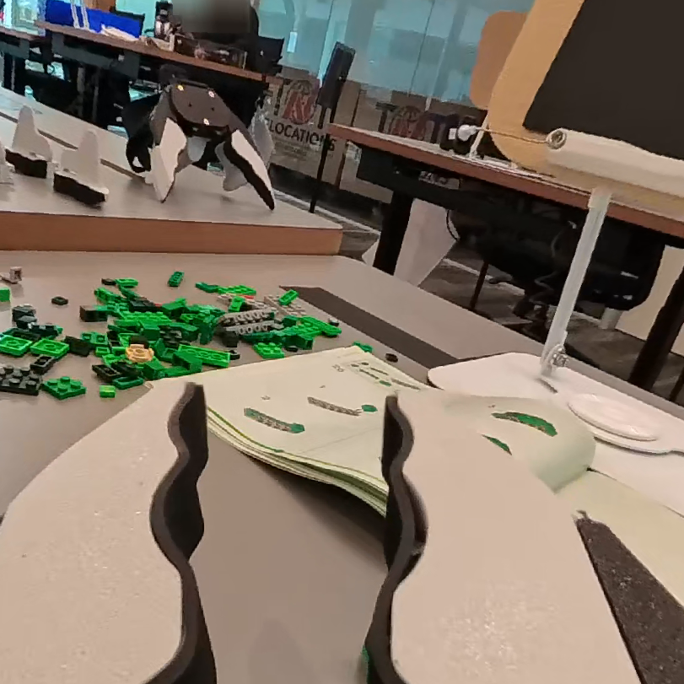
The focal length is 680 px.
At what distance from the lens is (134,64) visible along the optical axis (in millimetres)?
3227

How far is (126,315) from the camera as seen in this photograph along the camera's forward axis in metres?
0.45

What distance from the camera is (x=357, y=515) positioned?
300 millimetres

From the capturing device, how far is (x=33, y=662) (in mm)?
65

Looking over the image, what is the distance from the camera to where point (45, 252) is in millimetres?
558
